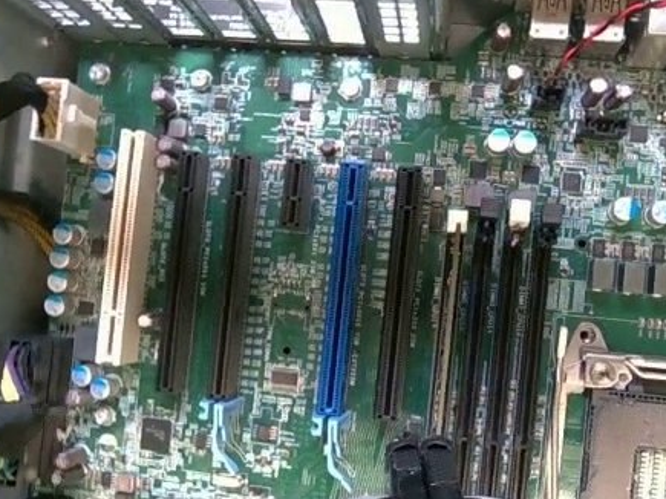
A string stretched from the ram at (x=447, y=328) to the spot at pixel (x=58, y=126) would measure 0.155 meters.
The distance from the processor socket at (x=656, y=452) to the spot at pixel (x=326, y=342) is 0.121 meters.
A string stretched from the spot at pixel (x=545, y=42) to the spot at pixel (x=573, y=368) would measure 0.113 meters.
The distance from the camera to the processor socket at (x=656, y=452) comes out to 0.197 meters.
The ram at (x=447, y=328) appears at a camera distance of 0.211 meters.
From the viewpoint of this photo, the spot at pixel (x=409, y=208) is 0.210 meters away.
